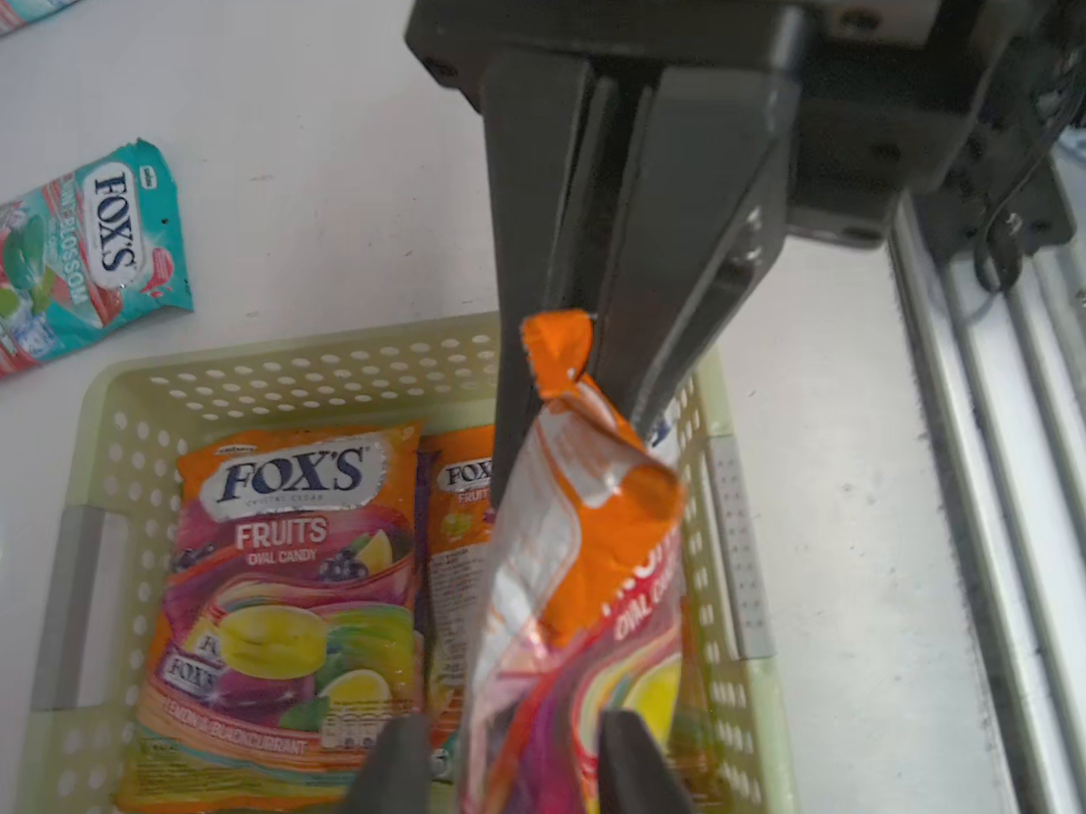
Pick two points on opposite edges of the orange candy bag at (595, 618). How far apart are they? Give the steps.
Physical size ≈ 3.3 cm
Opposite edges: (480, 602), (682, 631)
Size in pixels = √((682 - 480)² + (631 - 602)²) = 204 px
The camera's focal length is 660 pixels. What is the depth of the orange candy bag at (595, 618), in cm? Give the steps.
Distance = focal length · physical size / size in pixels = 660 · 3.3 / 204 = 10.7 cm
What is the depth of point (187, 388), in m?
0.333
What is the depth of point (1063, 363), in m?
0.332
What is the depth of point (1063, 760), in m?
0.282
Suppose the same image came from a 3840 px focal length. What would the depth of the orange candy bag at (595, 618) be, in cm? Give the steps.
Distance = focal length · physical size / size in pixels = 3840 · 3.3 / 204 = 62.1 cm
